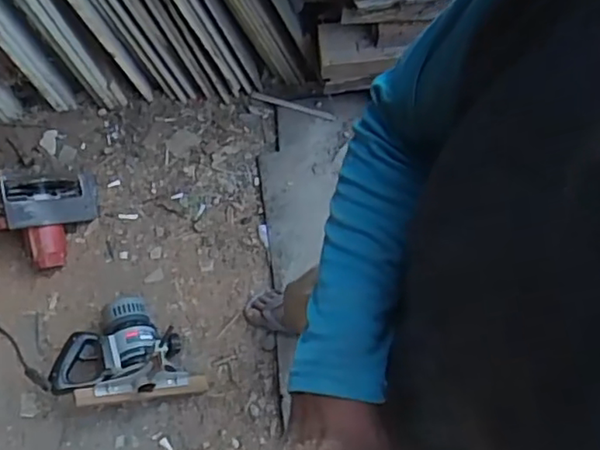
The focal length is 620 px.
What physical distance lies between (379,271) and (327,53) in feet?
3.821

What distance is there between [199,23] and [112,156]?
1.489 ft

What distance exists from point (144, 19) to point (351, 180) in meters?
1.160

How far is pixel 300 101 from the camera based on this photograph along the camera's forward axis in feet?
5.855

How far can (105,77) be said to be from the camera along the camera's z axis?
1611 millimetres

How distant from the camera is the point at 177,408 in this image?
1421 mm

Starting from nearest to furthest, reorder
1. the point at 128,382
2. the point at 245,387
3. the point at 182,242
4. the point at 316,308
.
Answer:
the point at 316,308 < the point at 128,382 < the point at 245,387 < the point at 182,242

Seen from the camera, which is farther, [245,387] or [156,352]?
[245,387]

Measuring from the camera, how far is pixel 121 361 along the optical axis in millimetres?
1331

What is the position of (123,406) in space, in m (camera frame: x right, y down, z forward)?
(-0.405, 0.415, 1.390)

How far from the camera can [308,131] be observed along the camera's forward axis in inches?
68.57

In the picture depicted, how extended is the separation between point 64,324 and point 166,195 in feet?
1.404

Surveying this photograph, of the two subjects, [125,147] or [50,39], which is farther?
[125,147]

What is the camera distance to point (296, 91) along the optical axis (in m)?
1.794

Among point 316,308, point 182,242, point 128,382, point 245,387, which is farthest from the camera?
point 182,242

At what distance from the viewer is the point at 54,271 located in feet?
5.077

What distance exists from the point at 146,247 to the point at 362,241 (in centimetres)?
121.6

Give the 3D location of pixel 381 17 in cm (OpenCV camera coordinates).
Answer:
(19.7, -50.4, 151.1)

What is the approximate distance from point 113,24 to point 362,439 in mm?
1311

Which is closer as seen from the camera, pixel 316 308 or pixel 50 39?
pixel 316 308

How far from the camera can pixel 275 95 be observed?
1830 mm

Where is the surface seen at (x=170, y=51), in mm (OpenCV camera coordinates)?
(-336, -450, 1580)

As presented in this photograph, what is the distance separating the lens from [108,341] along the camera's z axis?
1354 millimetres
